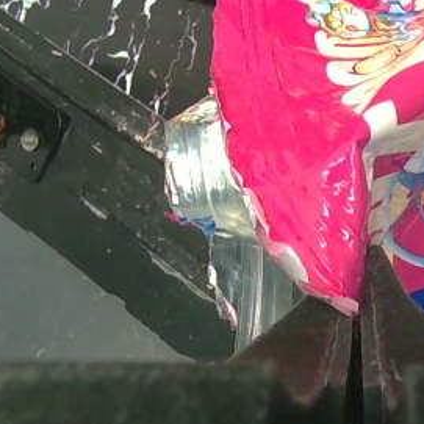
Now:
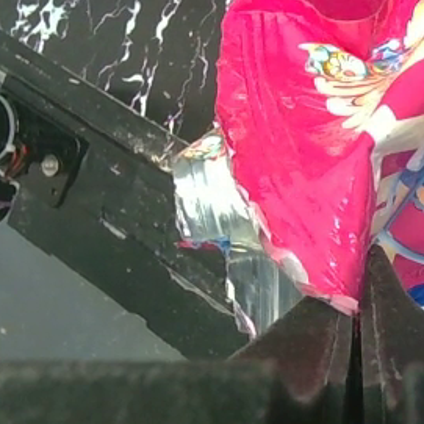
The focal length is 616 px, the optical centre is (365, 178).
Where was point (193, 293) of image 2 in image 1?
[174, 277]
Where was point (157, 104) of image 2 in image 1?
[143, 82]
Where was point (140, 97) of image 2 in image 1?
[125, 75]
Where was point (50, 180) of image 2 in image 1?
[30, 155]
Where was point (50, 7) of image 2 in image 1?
out of view
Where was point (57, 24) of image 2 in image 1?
out of view
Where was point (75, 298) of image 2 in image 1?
[53, 276]
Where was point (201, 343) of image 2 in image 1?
[180, 328]
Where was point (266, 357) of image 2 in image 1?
on the gripper
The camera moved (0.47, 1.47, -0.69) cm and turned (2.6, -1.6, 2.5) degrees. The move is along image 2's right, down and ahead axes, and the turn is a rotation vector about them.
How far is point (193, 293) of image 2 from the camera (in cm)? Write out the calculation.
Match in image 1: (174, 277)
Lens distortion: small
Corrected for the turn = (174, 277) rotated by (-2.6, 1.6, -2.5) degrees = (196, 313)
Disparity in y = 313 - 293 = 20 px
Pixels from centre = 313 - 178 = 135 px
Depth = (focal length × move down - pixels from centre × move ahead) / disparity = (616 × 1.47 - 135 × (-0.69)) / 20 = (905.52 - (-93.15)) / 20 = 998.67 / 20 = 49.9 cm
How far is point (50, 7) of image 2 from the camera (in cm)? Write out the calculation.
Match in image 1: out of view, so can't triangulate
Estimated depth ≈ 56.6 cm
